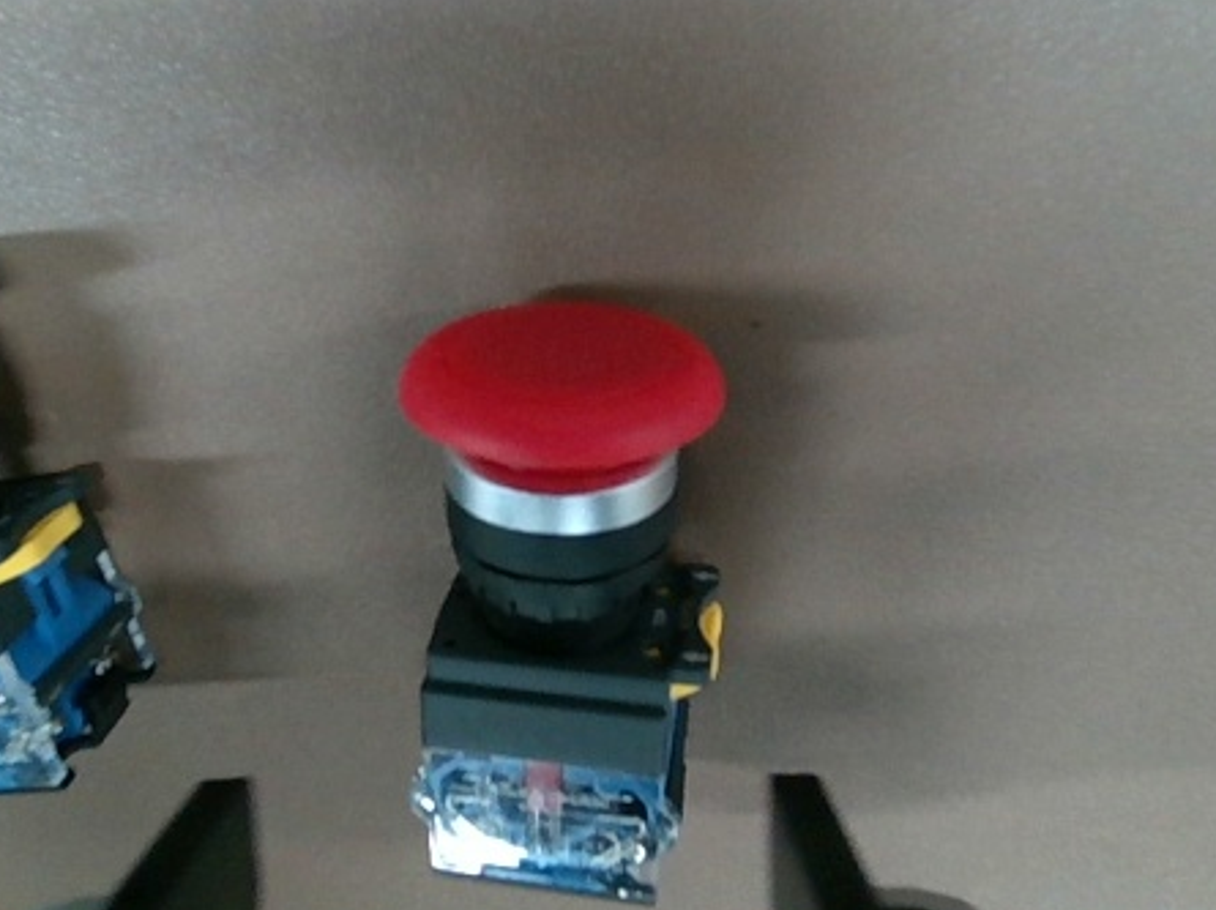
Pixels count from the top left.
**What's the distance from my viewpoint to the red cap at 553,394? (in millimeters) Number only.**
125

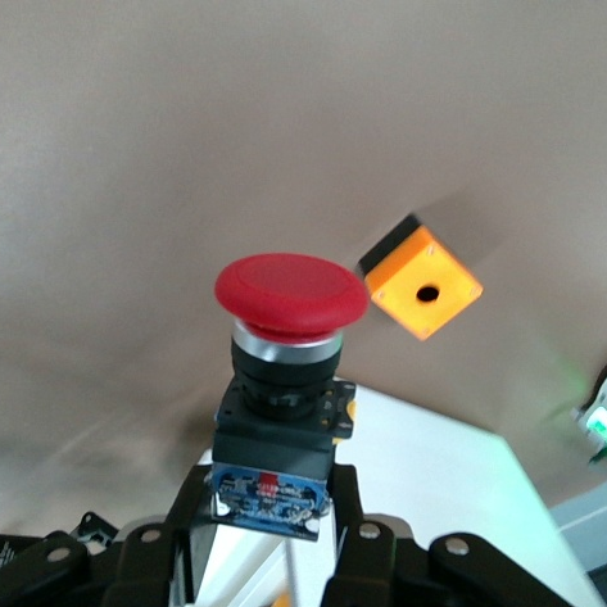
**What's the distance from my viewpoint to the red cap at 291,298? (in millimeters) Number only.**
123

